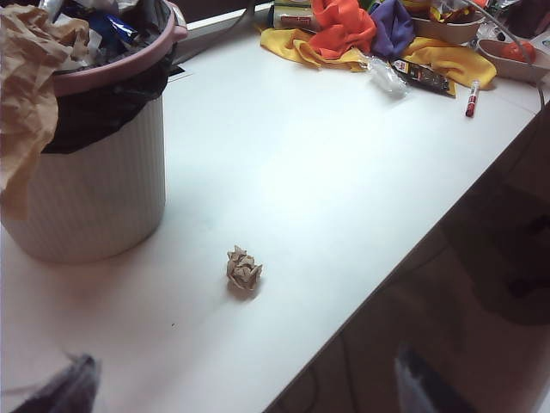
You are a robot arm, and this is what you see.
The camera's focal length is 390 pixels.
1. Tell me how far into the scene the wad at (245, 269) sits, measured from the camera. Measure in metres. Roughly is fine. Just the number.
0.47
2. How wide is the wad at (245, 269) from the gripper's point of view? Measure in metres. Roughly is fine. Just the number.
0.05
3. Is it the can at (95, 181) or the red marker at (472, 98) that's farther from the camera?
red marker
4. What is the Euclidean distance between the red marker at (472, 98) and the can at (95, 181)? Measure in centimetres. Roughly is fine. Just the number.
79
